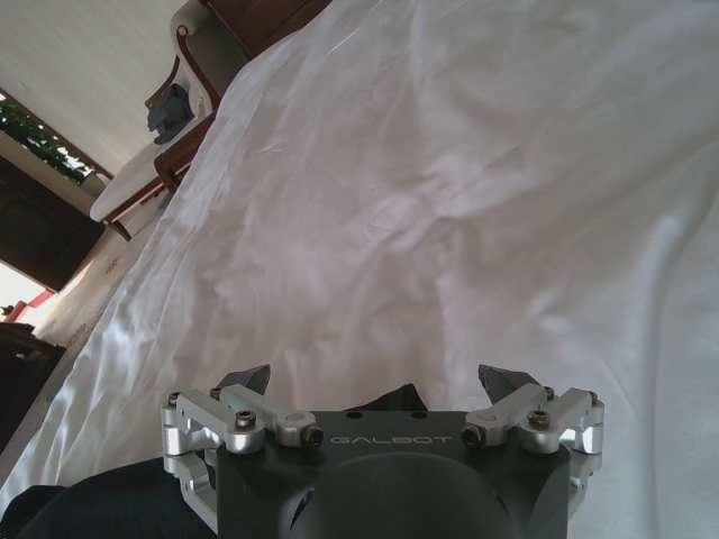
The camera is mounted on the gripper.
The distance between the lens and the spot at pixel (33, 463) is 56.8 cm.
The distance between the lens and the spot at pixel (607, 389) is 21.1 cm.
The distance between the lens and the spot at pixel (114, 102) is 366.9 cm.
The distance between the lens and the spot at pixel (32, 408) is 271.5 cm.
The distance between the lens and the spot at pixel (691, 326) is 20.2 cm.
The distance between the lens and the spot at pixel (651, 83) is 32.2 cm.
